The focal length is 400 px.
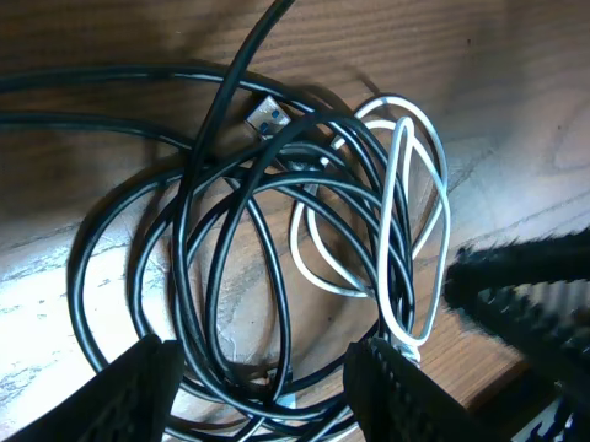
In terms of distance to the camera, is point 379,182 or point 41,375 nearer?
point 41,375

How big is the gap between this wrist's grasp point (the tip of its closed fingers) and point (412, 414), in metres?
0.041

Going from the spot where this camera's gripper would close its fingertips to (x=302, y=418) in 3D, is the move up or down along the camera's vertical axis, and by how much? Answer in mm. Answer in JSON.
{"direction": "down", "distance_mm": 49}

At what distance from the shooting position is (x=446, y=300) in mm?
163

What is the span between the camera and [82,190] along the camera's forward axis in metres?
0.118

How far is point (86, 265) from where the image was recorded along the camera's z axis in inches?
4.73

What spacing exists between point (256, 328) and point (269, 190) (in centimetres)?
6.0

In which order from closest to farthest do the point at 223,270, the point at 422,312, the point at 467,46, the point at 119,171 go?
the point at 119,171 < the point at 223,270 < the point at 467,46 < the point at 422,312

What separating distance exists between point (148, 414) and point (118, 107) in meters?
0.087

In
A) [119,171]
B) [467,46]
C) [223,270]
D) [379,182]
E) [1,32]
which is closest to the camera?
[1,32]

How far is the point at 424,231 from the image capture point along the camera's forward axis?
21.3 cm

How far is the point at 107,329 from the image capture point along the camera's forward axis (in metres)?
0.133

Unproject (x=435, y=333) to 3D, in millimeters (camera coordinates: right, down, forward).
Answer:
(85, 68, 247)

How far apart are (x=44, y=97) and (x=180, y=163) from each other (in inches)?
1.72

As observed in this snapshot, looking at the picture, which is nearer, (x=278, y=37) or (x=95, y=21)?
(x=95, y=21)

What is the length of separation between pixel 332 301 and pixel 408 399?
0.417 ft

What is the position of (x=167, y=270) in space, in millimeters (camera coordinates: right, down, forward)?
(-46, 18, 140)

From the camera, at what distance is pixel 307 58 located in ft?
0.492

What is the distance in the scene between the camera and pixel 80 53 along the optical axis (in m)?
0.109

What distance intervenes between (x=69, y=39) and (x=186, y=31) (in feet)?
0.113

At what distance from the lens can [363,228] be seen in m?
0.187

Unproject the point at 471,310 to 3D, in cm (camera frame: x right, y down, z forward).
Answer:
(6.7, 3.4, 15.7)

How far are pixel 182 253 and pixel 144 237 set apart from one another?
0.046ft

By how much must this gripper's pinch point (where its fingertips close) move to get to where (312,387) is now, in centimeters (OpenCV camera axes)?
(1.6, 4.8, 10.1)

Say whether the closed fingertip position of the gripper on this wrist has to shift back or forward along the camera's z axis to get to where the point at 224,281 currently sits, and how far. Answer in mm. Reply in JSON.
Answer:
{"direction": "forward", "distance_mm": 60}

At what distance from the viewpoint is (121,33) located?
11.3 centimetres

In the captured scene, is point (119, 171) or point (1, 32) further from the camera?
point (119, 171)
